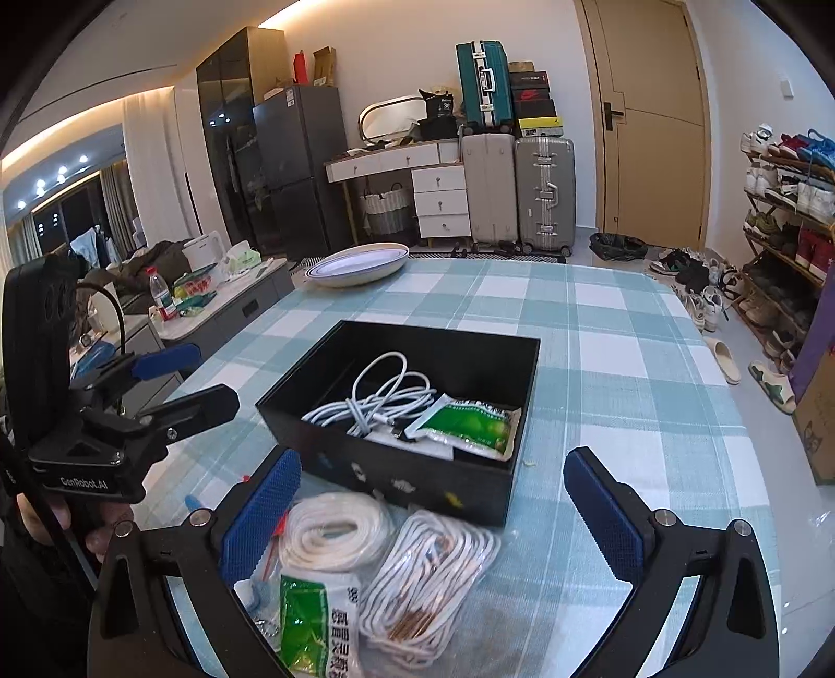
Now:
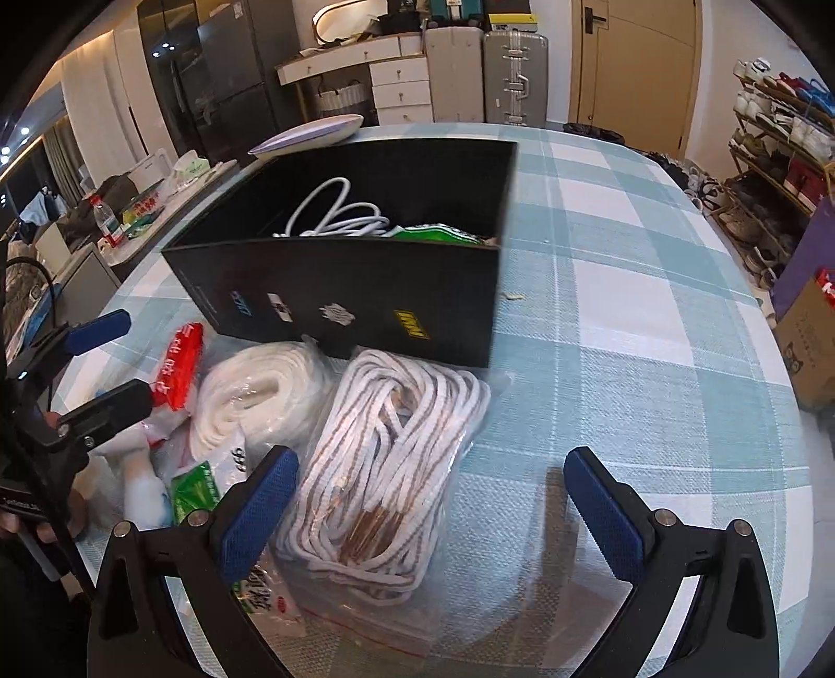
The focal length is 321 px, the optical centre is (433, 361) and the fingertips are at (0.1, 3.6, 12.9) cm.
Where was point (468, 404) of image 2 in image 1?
[484, 552]
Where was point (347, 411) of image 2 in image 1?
[404, 551]
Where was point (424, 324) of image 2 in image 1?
[462, 500]
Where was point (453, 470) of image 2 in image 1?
[470, 589]
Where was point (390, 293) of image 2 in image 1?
[440, 478]
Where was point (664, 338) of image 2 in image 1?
[647, 488]
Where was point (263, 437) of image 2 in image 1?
[347, 561]
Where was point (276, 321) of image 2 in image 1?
[353, 477]
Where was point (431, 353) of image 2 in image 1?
[464, 515]
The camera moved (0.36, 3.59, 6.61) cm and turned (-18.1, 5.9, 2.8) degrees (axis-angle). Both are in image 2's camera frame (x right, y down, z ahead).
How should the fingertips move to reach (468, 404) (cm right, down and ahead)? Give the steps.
Match in image 1: (484, 552)
Lens distortion: too large to triangulate
Depth ≈ 11.7 cm
Right of the camera = (x − centre x) × depth ÷ focal length = (468 − 433) × 11.7 ÷ 321 = 1.3 cm
Down from the camera = (y − centre y) × depth ÷ focal length = (404 − 361) × 11.7 ÷ 321 = 1.6 cm
From the fingertips = (right, down, depth) − fingertips = (1.3, 1.6, 11.7) − (0.1, 3.6, 12.9) = (1.2, -2.0, -1.2) cm
Between the fingers? no
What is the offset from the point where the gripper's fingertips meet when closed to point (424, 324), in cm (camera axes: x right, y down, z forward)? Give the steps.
Match in image 1: (462, 500)
Lens distortion: too large to triangulate
Depth ≈ 11.9 cm
Right of the camera = (x − centre x) × depth ÷ focal length = (424 − 433) × 11.9 ÷ 321 = -0.3 cm
Down from the camera = (y − centre y) × depth ÷ focal length = (324 − 361) × 11.9 ÷ 321 = -1.4 cm
From the fingertips = (right, down, depth) − fingertips = (-0.3, -1.4, 11.9) − (0.1, 3.6, 12.9) = (-0.4, -5.0, -1.0) cm
Between the fingers? no
